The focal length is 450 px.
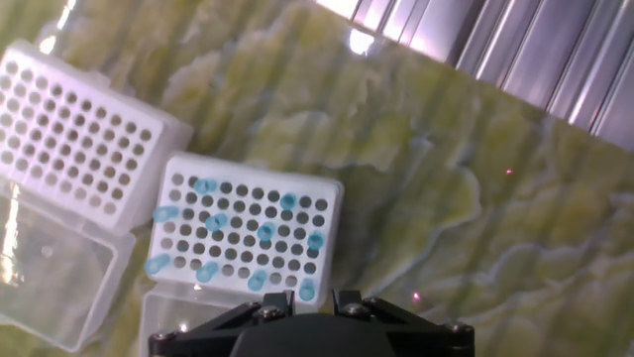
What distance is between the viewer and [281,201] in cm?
28.2

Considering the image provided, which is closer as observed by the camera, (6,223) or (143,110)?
(143,110)

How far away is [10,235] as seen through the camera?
342 millimetres

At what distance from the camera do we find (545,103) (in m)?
0.346

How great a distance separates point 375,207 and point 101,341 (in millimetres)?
235

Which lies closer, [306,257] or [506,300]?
[306,257]

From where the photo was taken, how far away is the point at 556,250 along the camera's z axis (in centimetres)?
34.7

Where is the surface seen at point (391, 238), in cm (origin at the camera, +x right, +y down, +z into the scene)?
(5.5, 4.9, 34.6)

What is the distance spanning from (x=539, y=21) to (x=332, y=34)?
159 millimetres

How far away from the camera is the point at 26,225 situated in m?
0.342

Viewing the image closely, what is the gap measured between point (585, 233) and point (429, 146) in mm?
138

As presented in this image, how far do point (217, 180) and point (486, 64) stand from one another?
0.221 m

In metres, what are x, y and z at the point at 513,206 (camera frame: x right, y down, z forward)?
(0.149, 0.024, 0.346)

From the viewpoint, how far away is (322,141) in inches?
13.51

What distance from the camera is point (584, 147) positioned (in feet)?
1.131

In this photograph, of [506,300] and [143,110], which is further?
[506,300]

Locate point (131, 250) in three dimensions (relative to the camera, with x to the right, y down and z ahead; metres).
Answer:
(-0.143, 0.057, 0.341)

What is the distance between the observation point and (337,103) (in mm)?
342

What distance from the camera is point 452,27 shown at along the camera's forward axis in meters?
0.345

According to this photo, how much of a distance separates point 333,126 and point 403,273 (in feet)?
0.413

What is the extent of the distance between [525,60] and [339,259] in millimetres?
209
